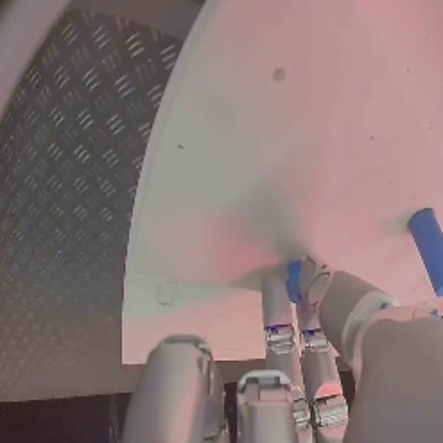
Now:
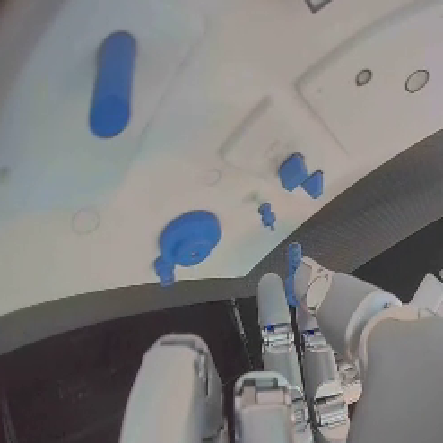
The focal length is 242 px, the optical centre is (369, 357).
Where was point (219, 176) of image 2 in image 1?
[411, 290]
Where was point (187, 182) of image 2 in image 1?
[390, 293]
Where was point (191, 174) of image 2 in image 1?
[395, 289]
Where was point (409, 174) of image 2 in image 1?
out of view
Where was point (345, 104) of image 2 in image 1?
out of view
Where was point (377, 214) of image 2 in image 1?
out of view
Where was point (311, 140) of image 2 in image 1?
out of view
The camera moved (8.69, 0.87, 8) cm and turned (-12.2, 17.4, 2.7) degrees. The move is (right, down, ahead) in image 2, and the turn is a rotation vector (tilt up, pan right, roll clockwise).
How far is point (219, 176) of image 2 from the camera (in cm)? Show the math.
Match in image 1: (411, 290)
Lens distortion: too large to triangulate
Estimated depth ≈ 15.2 cm
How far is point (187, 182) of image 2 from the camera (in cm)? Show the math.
Match in image 1: (390, 293)
Lens distortion: too large to triangulate
Estimated depth ≈ 13.4 cm
